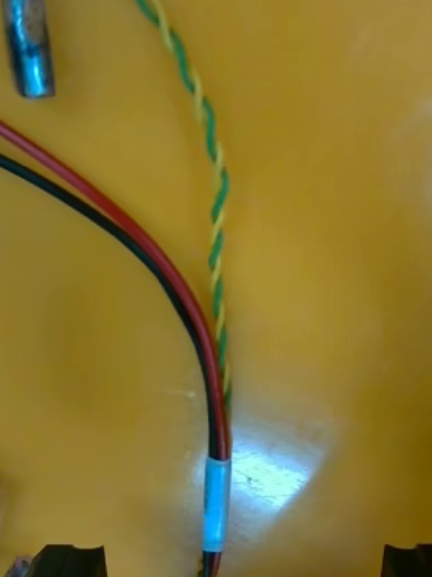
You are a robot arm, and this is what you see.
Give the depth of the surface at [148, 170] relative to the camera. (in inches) 3.7 inches.
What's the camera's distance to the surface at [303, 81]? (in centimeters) 8.7 centimeters.
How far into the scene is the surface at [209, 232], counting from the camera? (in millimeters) 99 millimeters.
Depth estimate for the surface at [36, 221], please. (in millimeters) 99 millimeters.
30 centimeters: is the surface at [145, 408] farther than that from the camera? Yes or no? No.
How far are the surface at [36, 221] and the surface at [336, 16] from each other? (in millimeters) 55 millimeters.
